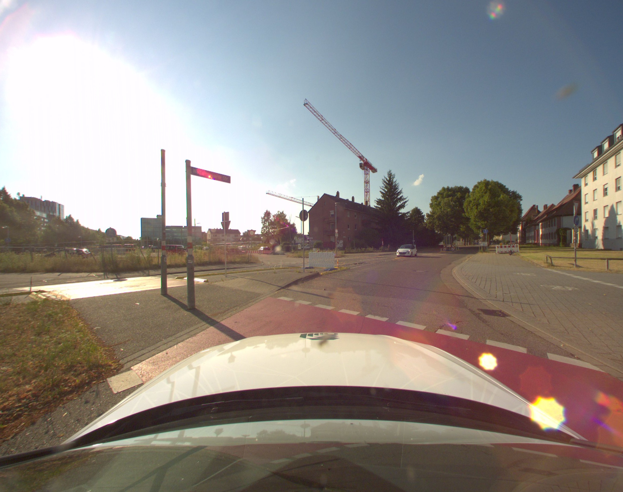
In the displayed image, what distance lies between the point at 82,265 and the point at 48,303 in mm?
13219

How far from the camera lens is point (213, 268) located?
15.7 metres

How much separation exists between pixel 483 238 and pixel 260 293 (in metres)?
40.7

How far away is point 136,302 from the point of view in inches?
246

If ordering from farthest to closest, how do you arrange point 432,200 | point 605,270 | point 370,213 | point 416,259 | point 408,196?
point 432,200 > point 370,213 > point 408,196 > point 416,259 > point 605,270

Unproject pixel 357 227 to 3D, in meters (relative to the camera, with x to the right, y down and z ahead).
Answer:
(9.84, -4.06, 55.86)

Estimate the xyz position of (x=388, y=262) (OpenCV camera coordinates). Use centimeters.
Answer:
(614, 148, 1971)

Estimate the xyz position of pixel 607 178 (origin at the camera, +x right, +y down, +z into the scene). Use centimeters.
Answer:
(3630, -811, 2902)

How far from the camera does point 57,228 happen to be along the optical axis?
69.0 meters

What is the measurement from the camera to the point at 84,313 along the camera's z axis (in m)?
5.24

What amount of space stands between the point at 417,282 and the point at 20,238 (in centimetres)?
7167

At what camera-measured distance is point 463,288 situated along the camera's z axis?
7.87 m

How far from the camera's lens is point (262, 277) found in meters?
9.96

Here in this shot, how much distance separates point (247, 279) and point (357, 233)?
157 ft

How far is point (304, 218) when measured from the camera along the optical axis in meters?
12.0

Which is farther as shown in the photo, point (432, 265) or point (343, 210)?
point (343, 210)

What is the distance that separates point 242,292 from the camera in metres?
7.55

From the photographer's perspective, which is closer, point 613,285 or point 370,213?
point 613,285

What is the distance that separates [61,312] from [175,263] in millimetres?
12817

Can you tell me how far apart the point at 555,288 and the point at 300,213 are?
10.2 m

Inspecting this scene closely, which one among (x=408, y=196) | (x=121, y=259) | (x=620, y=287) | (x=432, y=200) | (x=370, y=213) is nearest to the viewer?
(x=620, y=287)

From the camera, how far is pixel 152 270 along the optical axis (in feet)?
48.2

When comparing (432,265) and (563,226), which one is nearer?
(432,265)
